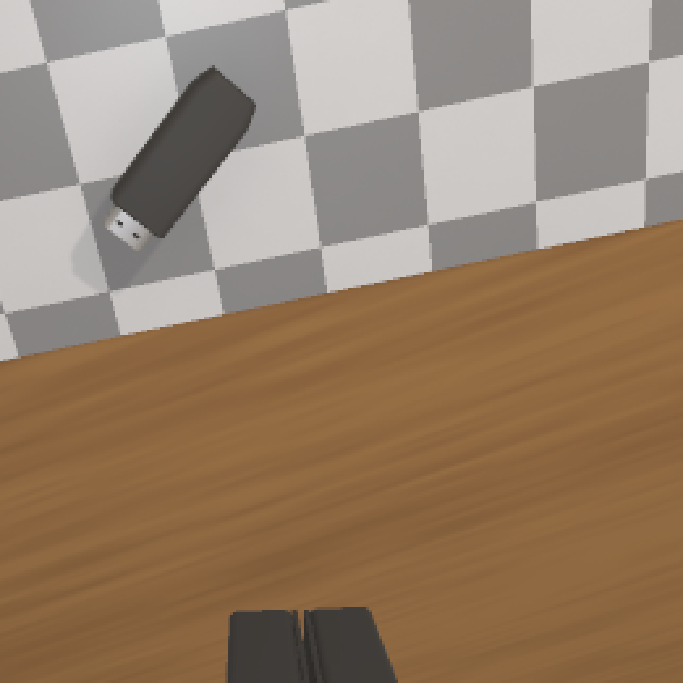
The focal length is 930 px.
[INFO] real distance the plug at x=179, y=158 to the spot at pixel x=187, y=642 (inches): 7
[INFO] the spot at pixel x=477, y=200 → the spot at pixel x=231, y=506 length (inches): 5
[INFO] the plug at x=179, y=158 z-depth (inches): 9
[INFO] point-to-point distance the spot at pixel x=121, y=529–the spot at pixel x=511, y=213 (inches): 6
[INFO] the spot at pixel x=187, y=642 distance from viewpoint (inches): 12
